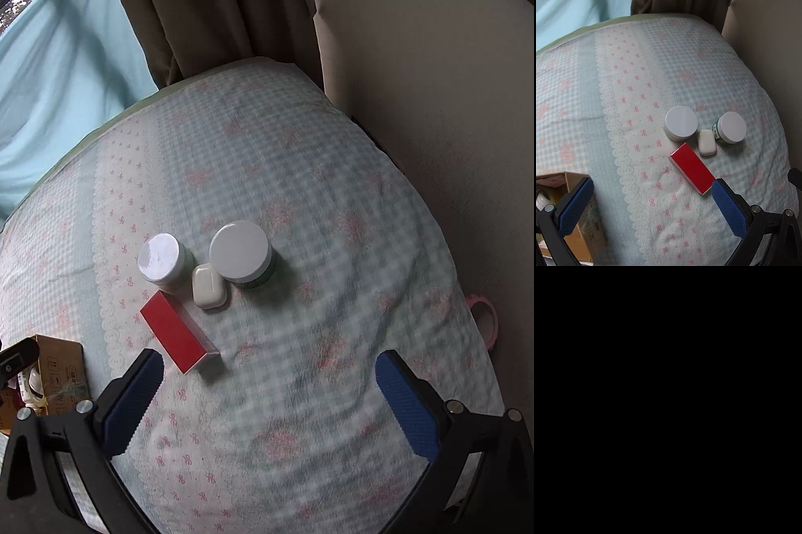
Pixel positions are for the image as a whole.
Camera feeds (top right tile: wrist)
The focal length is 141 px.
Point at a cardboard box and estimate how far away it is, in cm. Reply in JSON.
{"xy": [591, 231], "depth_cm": 20.2}
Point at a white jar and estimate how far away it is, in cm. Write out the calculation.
Location: (681, 124)
Edge pixels: (664, 121), (697, 127)
Span in pixels = √((697 − 664)² + (127 − 121)²) = 34 px
Actual span ≈ 7.0 cm
Depth = focal length × actual span / span in pixels = 141 × 7.0 / 34 = 29.0 cm
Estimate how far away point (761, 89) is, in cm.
36.8
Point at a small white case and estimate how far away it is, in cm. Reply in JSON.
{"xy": [707, 142], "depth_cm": 29.5}
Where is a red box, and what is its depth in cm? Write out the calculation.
Location: (691, 171)
Edge pixels: (683, 177), (702, 162)
Span in pixels = √((702 − 683)² + (177 − 162)²) = 24 px
Actual span ≈ 4.7 cm
Depth = focal length × actual span / span in pixels = 141 × 4.7 / 24 = 27.6 cm
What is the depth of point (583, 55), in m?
0.376
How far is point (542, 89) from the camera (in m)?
0.343
